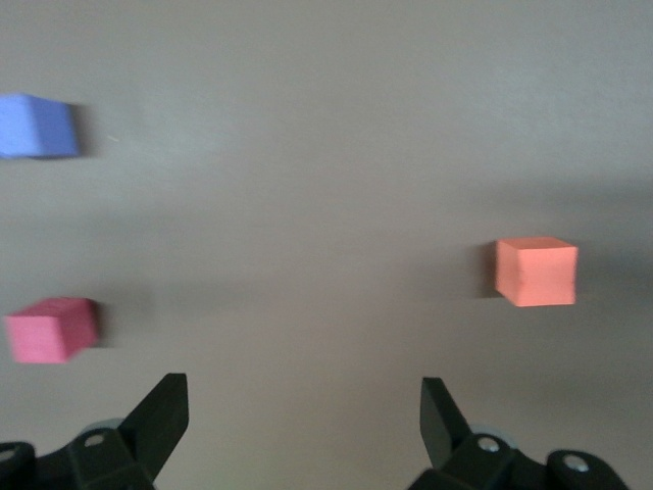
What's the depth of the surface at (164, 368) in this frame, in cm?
52.0 centimeters.
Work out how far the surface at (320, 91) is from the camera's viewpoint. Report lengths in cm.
43.3 centimeters.
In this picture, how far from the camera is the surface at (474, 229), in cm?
45.8 centimeters.
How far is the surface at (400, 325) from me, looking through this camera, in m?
0.489 meters.
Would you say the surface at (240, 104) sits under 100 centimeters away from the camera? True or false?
True.
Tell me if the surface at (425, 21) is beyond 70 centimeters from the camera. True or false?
False.
